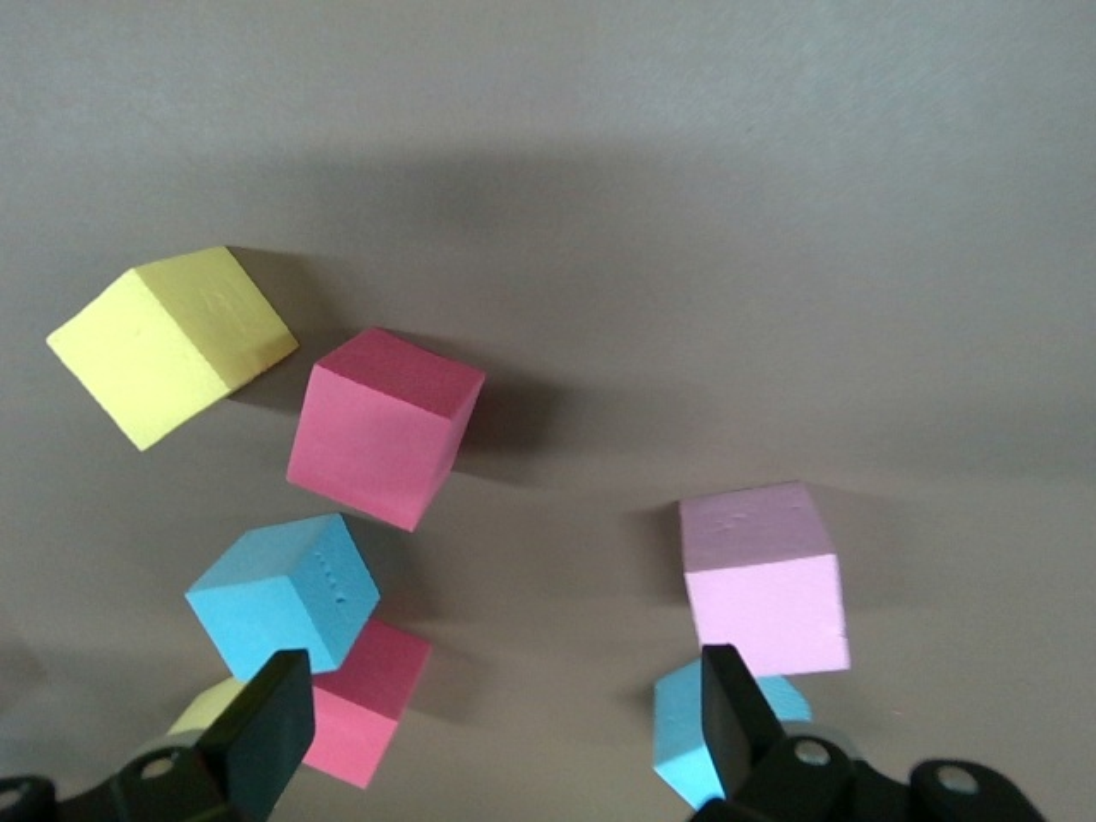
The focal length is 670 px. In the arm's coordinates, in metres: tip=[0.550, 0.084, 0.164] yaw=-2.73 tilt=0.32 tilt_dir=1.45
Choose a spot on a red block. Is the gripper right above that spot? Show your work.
Red block: at (363, 697)
Where the gripper would land: (584, 404)
Gap right in the image: about -0.111 m
Gap up in the image: about -0.155 m
Image right, in the arm's axes = (cos(yaw), sin(yaw)) = (cos(-2.73), sin(-2.73)) = (-0.916, -0.400)
Image up, in the arm's axes = (-sin(yaw), cos(yaw)) = (0.400, -0.916)
Move = gap right * image right + gap up * image up = -0.111 * (-0.916, -0.400) + (-0.155) * (0.400, -0.916) = (0.040, 0.186) m
Goal = tip + move = (0.550, 0.084) + (0.040, 0.186) = (0.590, 0.270) m
Distance to move = sqrt(0.040^2 + 0.186^2) = 0.190 m
Lined up (within 0.02 m)? 0.190 >= 0.02, so no
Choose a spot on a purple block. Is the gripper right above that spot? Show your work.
Purple block: at (762, 574)
Where the gripper would land: (584, 404)
Gap right in the image: about 0.081 m
Gap up in the image: about -0.050 m
Image right, in the arm's axes = (cos(yaw), sin(yaw)) = (cos(-2.73), sin(-2.73)) = (-0.916, -0.400)
Image up, in the arm's axes = (-sin(yaw), cos(yaw)) = (0.400, -0.916)
Move = gap right * image right + gap up * image up = 0.081 * (-0.916, -0.400) + (-0.050) * (0.400, -0.916) = (-0.094, 0.013) m
Goal = tip + move = (0.550, 0.084) + (-0.094, 0.013) = (0.456, 0.097) m
Distance to move = sqrt((-0.094)^2 + 0.013^2) = 0.095 m
Lined up (within 0.02 m)? 0.095 >= 0.02, so no
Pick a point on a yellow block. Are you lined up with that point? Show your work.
Yellow block: at (180, 333)
Where the gripper would land: (584, 404)
Gap right in the image: about -0.160 m
Gap up in the image: about 0.047 m
Image right, in the arm's axes = (cos(yaw), sin(yaw)) = (cos(-2.73), sin(-2.73)) = (-0.916, -0.400)
Image up, in the arm's axes = (-sin(yaw), cos(yaw)) = (0.400, -0.916)
Move = gap right * image right + gap up * image up = -0.160 * (-0.916, -0.400) + 0.047 * (0.400, -0.916) = (0.165, 0.021) m
Goal = tip + move = (0.550, 0.084) + (0.165, 0.021) = (0.715, 0.105) m
Distance to move = sqrt(0.165^2 + 0.021^2) = 0.166 m
Lined up (within 0.02 m)? 0.166 >= 0.02, so no
